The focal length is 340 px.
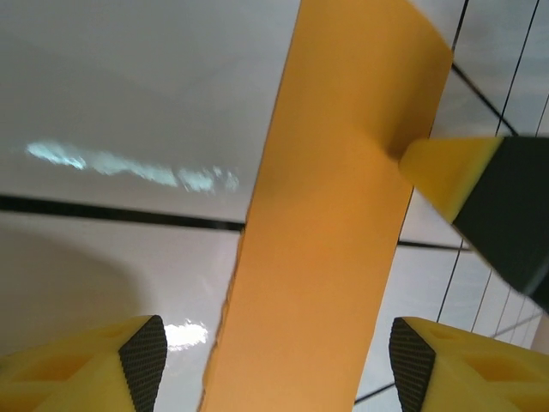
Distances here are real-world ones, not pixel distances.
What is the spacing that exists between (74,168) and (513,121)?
304mm

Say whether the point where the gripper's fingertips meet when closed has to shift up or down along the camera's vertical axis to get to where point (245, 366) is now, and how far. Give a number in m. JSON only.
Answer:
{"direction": "down", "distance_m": 0.029}

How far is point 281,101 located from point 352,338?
132 mm

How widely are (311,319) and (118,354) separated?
100 millimetres

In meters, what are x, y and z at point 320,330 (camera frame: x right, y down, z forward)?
(0.023, 0.058, 0.161)

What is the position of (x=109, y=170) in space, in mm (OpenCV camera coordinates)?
(-41, -9, 85)

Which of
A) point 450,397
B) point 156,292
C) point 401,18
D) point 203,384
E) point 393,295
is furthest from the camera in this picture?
point 393,295

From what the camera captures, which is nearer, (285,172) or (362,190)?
(285,172)

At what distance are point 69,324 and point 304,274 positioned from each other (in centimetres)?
8.7

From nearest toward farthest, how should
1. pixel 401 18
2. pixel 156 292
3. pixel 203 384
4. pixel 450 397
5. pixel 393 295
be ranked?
pixel 450 397
pixel 156 292
pixel 203 384
pixel 401 18
pixel 393 295

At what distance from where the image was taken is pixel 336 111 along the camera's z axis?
0.13 m

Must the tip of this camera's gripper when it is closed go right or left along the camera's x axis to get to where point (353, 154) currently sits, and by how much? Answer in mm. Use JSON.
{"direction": "right", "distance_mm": 33}

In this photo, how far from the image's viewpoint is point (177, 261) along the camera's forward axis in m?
0.10

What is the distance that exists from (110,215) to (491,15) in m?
0.23

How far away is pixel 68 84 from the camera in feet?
0.25

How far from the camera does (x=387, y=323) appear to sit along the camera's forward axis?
0.674ft

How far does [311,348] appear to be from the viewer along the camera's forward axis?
0.16 metres

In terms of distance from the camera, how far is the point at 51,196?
7.8 centimetres

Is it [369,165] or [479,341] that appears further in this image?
[369,165]

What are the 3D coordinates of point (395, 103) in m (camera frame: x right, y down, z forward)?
(0.056, -0.048, 0.156)

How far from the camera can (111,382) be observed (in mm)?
67

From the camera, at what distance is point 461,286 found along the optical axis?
0.28 metres

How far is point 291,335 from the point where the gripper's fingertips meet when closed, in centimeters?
5.8

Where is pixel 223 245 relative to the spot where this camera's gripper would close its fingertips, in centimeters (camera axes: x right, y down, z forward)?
(-1.8, -2.2, 1.9)

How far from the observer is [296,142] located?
12.2 cm

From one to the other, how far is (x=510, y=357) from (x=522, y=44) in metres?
0.26
